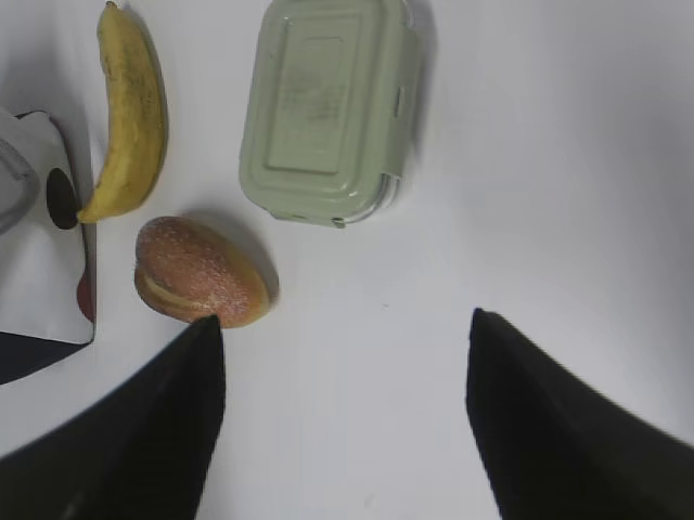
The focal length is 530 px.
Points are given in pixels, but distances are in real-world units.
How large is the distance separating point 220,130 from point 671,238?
328 millimetres

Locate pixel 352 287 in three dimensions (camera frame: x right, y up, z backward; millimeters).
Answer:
(2, -33, -368)

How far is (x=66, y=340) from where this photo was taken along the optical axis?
17.38 inches

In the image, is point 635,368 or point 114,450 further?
point 635,368

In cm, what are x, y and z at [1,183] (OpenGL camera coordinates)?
(-24.7, 4.0, -38.1)

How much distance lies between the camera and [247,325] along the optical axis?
1.318ft

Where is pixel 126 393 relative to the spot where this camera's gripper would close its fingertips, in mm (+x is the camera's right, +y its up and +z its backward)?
(-34, 1, 36)

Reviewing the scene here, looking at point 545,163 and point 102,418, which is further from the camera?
point 545,163

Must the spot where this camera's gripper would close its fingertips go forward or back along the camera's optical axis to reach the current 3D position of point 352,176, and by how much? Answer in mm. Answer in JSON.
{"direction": "forward", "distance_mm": 188}

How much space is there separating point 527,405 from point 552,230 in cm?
24.8

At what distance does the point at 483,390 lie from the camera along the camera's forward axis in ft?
0.355

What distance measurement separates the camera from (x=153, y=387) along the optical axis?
3.41 inches

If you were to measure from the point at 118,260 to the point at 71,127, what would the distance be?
0.149m

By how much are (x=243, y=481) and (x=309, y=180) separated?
0.228 meters

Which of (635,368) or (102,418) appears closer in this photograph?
(102,418)

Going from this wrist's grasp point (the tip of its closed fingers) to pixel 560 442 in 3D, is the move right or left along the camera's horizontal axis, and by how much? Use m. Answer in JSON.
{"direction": "right", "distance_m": 0.030}

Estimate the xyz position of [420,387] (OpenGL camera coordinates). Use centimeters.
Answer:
(4.5, -9.4, -33.9)

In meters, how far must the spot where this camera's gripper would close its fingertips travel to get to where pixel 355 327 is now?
0.244

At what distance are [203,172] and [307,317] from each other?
0.154 m

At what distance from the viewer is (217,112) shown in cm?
44.1

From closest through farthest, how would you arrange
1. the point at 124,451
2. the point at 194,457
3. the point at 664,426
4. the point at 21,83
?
the point at 124,451 < the point at 194,457 < the point at 664,426 < the point at 21,83

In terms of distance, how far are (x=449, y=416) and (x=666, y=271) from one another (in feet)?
0.485

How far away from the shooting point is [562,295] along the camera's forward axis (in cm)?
30.8

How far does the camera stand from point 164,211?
450 millimetres

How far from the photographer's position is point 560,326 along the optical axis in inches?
12.09

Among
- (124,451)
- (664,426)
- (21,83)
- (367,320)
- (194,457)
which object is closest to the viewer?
(124,451)

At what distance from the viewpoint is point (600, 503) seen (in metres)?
0.063
